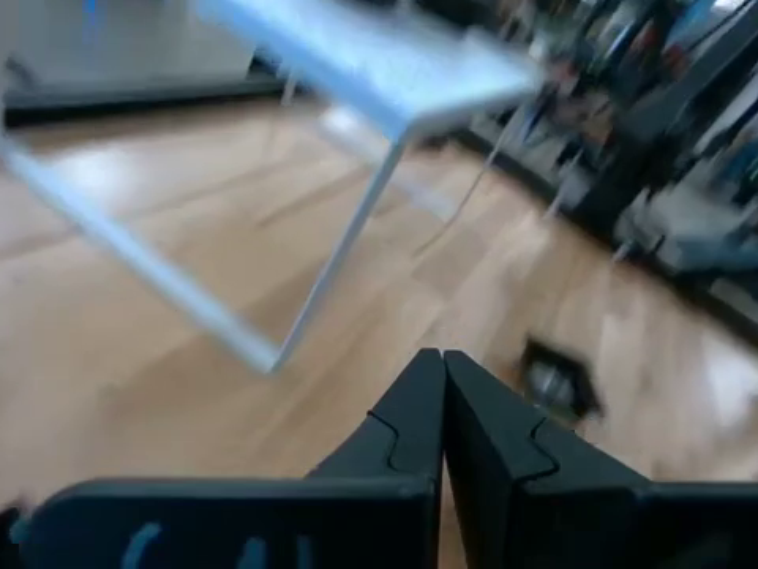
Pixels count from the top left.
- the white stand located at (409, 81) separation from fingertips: 152 mm
